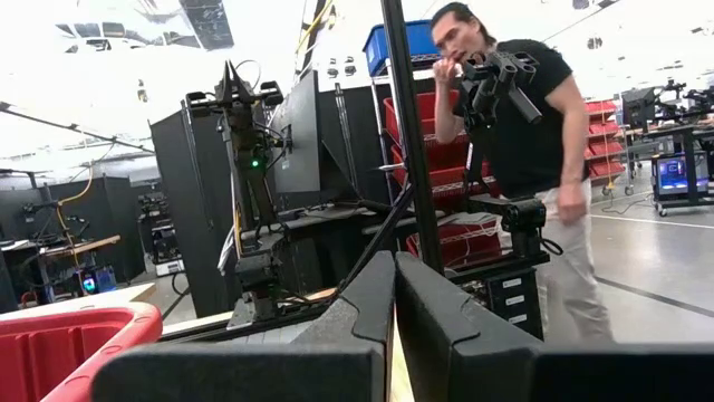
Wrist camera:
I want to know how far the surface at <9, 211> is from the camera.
roughly 10.6 feet
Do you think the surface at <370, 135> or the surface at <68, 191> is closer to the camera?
the surface at <370, 135>
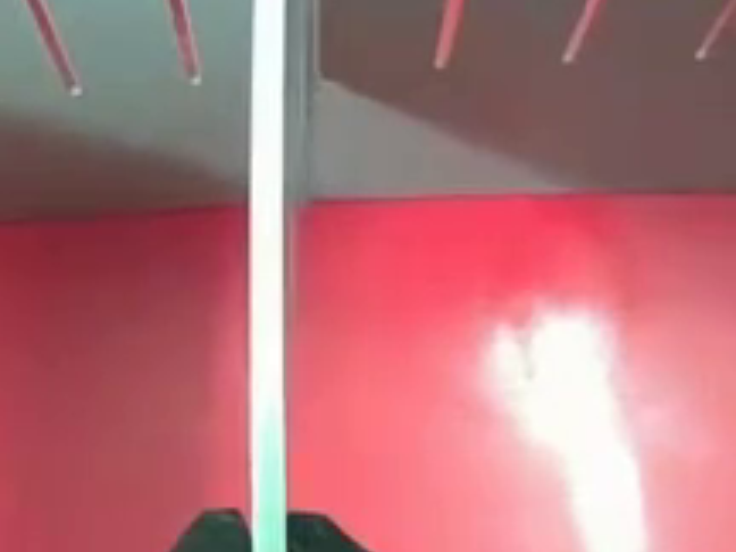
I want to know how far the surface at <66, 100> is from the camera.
roughly 0.9 feet
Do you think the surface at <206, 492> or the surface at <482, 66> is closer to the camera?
the surface at <482, 66>
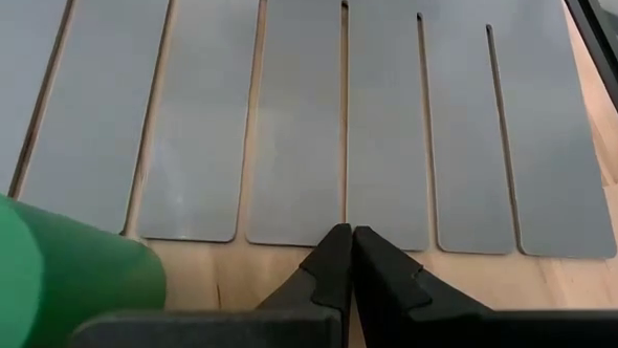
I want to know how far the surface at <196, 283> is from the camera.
roughly 0.3 feet
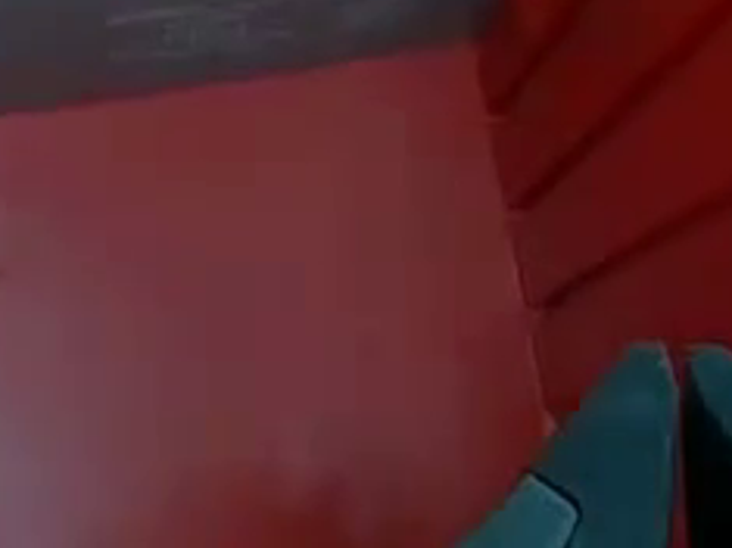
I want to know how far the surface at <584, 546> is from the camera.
roughly 0.2 feet
